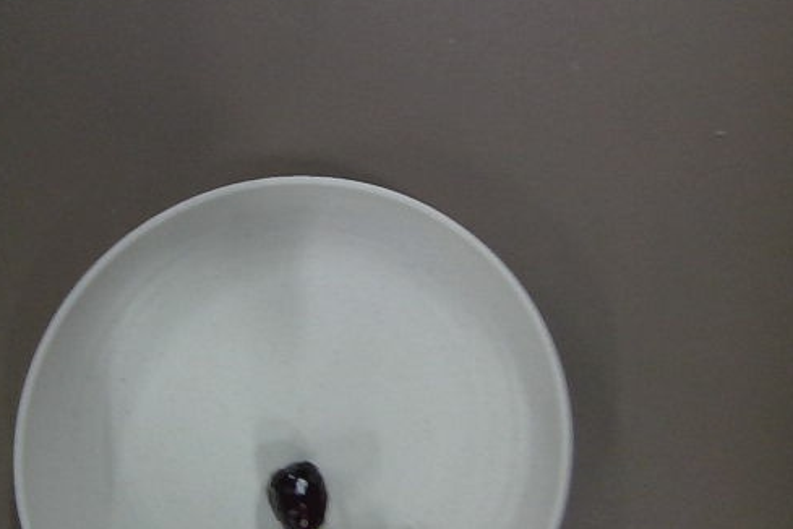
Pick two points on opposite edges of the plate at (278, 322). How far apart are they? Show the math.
Physical span ≈ 19.3 cm
Edge pixels: (18, 413), (568, 413)
Apparent span = 568 − 18 = 550 px
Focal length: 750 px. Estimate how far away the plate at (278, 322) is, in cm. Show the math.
Depth = focal length × physical span / apparent span = 750 × 19.3 / 550 = 26.3 cm
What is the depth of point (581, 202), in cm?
30.2
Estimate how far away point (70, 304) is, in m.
0.26
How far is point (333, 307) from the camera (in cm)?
28.7
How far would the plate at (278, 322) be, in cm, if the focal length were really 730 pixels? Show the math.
Depth = focal length × physical span / apparent span = 730 × 19.3 / 550 = 25.6 cm
